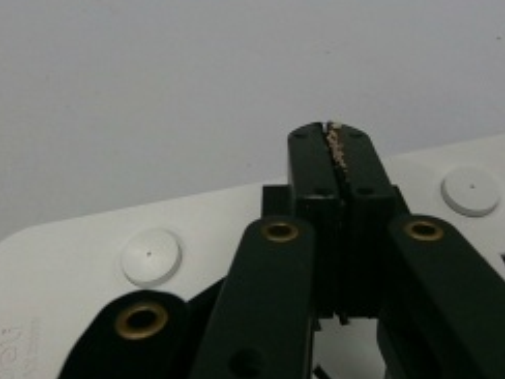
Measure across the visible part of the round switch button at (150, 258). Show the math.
Actual size ≈ 1.5 cm
Edges: (121, 258), (179, 258)
Apparent size = 179 − 121 = 58 px
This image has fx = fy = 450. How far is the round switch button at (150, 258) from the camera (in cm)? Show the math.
Distance = focal length × actual size ÷ apparent size = 450 × 1.5 ÷ 58 = 11.6 cm
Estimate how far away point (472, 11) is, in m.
0.231
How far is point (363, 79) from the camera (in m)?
0.200
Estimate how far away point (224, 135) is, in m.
0.182
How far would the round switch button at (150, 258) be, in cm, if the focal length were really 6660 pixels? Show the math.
Distance = focal length × actual size ÷ apparent size = 6660 × 1.5 ÷ 58 = 172.2 cm
